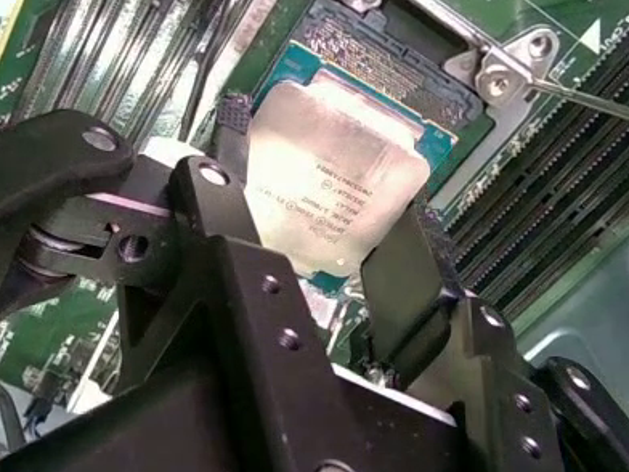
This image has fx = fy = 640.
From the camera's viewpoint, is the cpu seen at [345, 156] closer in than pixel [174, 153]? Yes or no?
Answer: No.
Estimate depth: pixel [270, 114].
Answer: Approximately 13.8 cm.
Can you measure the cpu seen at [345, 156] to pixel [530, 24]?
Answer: Approximately 5.8 cm.
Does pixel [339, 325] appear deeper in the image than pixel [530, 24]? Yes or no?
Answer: Yes.
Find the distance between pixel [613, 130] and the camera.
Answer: Approximately 16.9 cm.
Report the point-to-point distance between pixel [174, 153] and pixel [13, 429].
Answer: Approximately 12.9 cm.
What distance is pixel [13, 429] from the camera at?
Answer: Approximately 19.8 cm.
